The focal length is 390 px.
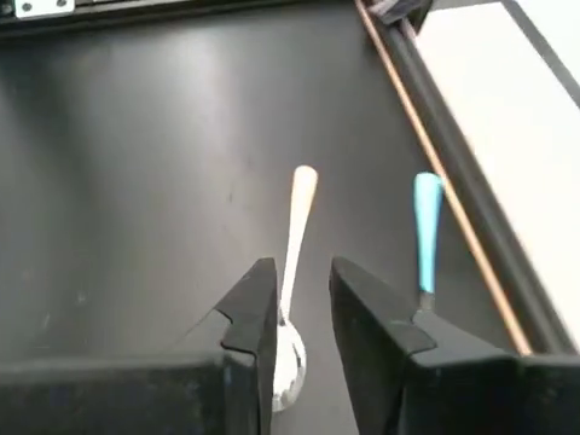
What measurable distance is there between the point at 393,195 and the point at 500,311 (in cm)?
11.2

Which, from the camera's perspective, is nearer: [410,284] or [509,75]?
[410,284]

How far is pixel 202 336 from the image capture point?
0.064 metres

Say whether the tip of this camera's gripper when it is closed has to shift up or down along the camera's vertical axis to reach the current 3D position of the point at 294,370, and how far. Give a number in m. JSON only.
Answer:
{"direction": "down", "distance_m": 0.076}

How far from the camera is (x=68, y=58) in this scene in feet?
1.117

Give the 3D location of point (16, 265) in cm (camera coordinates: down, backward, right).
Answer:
(3.3, -25.9, -19.1)

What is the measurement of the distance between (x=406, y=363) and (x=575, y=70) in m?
2.082

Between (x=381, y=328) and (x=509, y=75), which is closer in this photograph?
(x=381, y=328)

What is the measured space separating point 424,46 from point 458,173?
13.4 cm

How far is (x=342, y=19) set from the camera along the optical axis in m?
0.397

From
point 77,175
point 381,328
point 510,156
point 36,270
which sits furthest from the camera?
point 510,156

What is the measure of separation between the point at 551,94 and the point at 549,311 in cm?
167.6

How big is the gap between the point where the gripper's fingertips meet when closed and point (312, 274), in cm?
17.5

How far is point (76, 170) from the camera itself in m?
0.295

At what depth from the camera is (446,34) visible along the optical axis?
1.713 metres

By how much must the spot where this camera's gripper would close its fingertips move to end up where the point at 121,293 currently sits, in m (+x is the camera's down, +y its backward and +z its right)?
(0.033, -0.150, -0.118)

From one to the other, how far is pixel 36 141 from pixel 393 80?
12.34 inches

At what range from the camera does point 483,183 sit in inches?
12.20

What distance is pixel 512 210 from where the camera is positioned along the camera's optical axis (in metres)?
0.305

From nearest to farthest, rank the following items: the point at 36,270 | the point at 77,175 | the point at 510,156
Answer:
the point at 36,270, the point at 77,175, the point at 510,156

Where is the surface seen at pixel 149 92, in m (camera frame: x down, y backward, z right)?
(-0.109, -0.334, -0.123)

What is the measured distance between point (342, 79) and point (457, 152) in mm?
121

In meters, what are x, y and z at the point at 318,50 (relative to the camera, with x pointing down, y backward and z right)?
(-0.159, -0.376, 0.026)

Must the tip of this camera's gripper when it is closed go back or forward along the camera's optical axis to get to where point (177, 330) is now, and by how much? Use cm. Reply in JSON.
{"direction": "forward", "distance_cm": 14.5}

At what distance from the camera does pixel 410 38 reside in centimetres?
37.4

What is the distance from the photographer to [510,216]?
301mm

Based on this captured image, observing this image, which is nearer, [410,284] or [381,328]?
[381,328]
